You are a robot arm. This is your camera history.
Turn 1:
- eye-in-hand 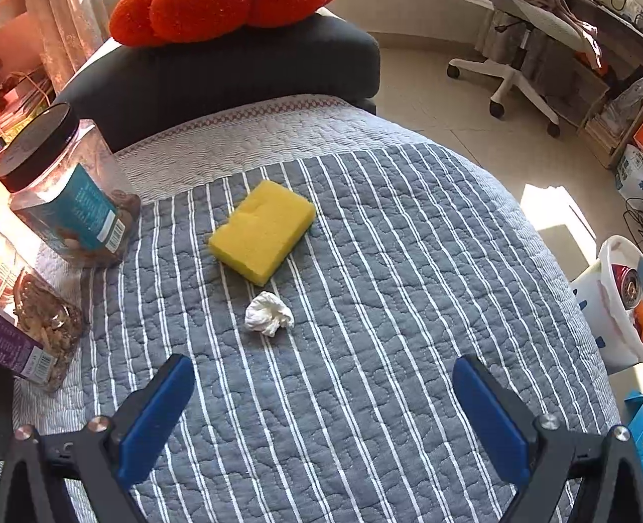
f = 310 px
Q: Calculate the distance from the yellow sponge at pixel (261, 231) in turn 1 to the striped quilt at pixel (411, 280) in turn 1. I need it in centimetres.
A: about 13.3 cm
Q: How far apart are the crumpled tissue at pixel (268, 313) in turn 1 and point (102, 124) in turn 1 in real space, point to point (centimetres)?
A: about 36.3 cm
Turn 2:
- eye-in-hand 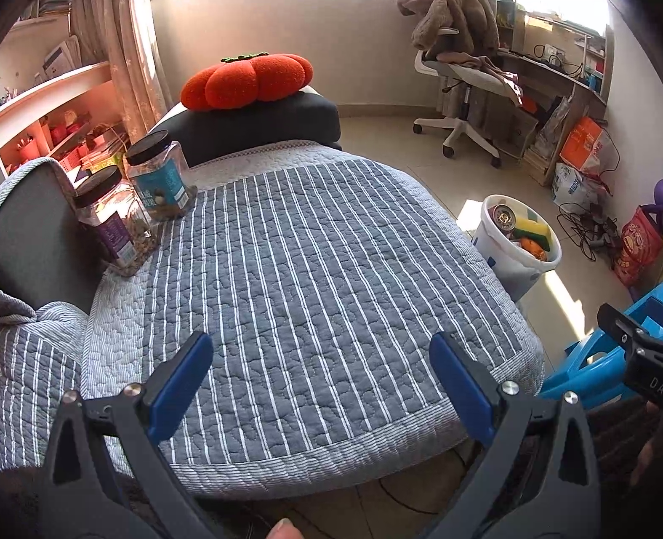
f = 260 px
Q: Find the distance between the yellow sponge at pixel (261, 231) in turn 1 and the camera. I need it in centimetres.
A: about 24.5 cm
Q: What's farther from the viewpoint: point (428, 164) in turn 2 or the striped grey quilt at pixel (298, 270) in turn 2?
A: point (428, 164) in turn 2
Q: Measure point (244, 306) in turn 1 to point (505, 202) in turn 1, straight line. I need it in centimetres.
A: about 30.5 cm
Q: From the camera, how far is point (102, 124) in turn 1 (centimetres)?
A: about 32.0 cm
